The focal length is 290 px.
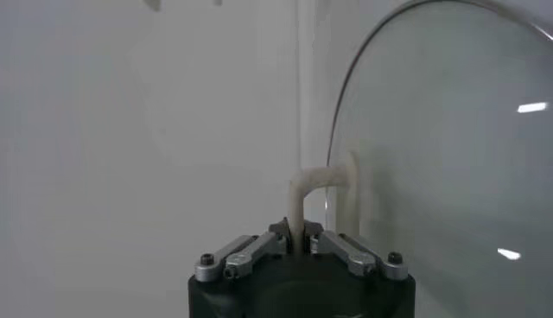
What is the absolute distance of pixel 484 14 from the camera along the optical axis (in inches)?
5.01

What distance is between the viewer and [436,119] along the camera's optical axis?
0.521 feet

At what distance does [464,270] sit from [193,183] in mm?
472

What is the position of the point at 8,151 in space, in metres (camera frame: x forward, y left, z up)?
(0.485, 0.465, 0.015)

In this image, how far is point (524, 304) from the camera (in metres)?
0.11

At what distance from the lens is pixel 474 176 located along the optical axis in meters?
0.13

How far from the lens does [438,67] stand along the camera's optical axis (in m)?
0.16

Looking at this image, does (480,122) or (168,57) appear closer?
(480,122)

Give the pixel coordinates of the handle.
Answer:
[296,200]

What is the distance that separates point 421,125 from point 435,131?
0.56 inches

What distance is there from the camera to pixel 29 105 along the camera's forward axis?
0.49 meters

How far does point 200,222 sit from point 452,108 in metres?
0.48

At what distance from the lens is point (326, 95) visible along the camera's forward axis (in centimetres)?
36.4

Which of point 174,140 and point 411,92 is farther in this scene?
point 174,140

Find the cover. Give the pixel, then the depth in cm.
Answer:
(450,155), 14.8 cm

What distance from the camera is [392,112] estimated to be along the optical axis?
205 mm

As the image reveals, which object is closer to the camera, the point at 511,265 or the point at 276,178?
the point at 511,265

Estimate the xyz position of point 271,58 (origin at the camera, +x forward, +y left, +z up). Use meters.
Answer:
(0.555, 0.012, 0.199)

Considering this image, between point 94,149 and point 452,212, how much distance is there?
55.6 centimetres
